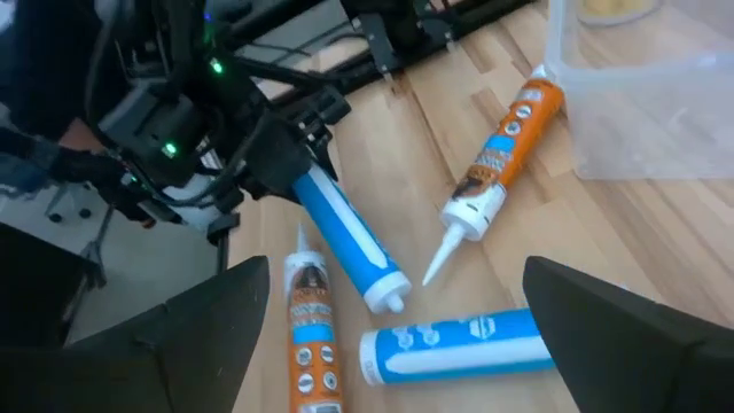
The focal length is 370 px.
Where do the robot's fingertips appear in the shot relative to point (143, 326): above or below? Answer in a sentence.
In the shot, the robot's fingertips are above point (143, 326).
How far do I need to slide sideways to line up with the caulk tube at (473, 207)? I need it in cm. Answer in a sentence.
To line the gripper up with the caulk tube at (473, 207), it needs to move 9.4 cm to the right.
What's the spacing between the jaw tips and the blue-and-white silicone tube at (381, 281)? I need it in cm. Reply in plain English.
Distance from the fingertips to the blue-and-white silicone tube at (381, 281): 23.4 cm.
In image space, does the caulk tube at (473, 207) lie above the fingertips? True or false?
True.
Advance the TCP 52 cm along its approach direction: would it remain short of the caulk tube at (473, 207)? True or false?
false
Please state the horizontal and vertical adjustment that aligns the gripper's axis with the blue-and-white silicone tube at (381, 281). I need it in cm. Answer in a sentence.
The alignment correction needed for the blue-and-white silicone tube at (381, 281) in the gripper frame is 0.5 cm to the right and 12.6 cm down.
